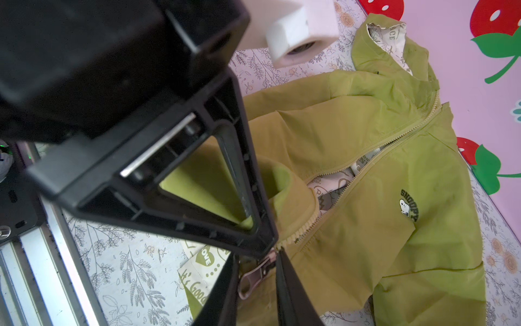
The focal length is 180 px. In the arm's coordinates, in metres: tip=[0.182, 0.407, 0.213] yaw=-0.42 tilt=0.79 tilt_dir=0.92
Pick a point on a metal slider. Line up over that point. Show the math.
Metal slider: at (252, 279)
Where the gripper would land: (254, 262)
Gap right in the image ≈ 0.000 m
Gap up in the image ≈ -0.008 m
Image right, in the arm's axes = (cos(yaw), sin(yaw)) = (cos(-0.42), sin(-0.42)) = (0.913, -0.408)
Image up, in the arm's axes = (-sin(yaw), cos(yaw)) = (0.408, 0.913)
Move = gap right × image right + gap up × image up = 0.000 × (0.913, -0.408) + (-0.008) × (0.408, 0.913) = (-0.003, -0.007) m
Target = tip + move = (0.182, 0.407) + (-0.003, -0.007) = (0.179, 0.400) m
Distance to move = √((-0.003)² + (-0.007)²) = 0.008 m
Lined up already (within 0.02 m)? 0.008 < 0.02, so yes
